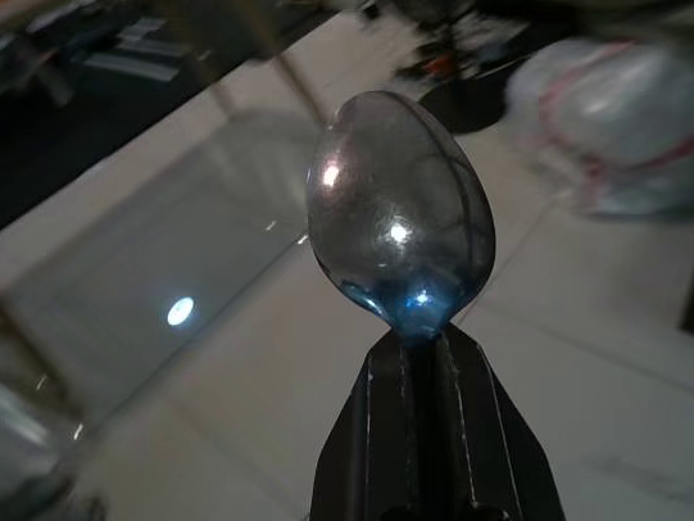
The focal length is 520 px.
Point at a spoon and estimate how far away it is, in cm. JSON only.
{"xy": [402, 225], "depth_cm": 10.4}
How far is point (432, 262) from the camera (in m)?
0.100
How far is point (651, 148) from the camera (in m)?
1.036
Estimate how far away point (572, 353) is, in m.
0.999
